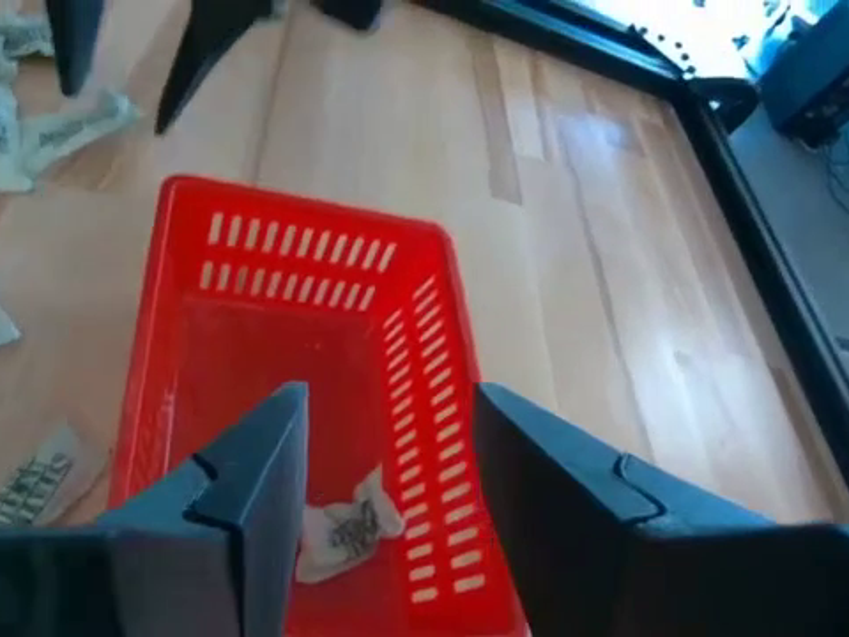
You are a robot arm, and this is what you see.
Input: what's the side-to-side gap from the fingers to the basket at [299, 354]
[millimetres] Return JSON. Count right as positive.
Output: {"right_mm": -31}
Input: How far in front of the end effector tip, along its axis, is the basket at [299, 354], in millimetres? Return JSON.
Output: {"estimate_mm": 124}
